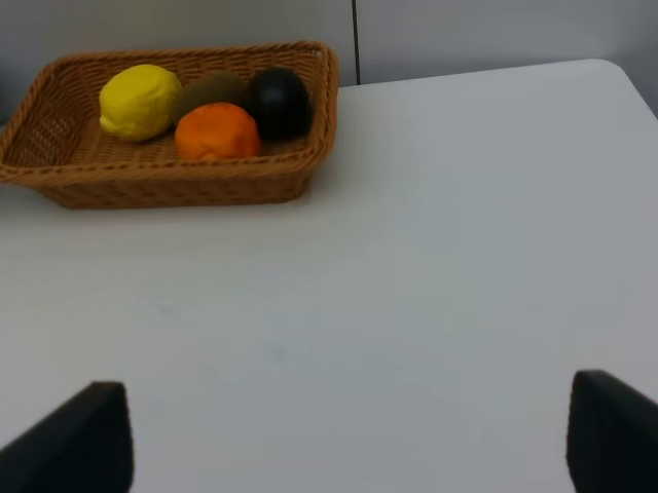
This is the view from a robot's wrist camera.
**lateral offset of the tan basket at (176, 180) from the gripper fingers? No need to be exact.**
124 millimeters to the left.

**Quick one: depth of the tan basket at (176, 180)? No need to be exact.**
499 millimeters.

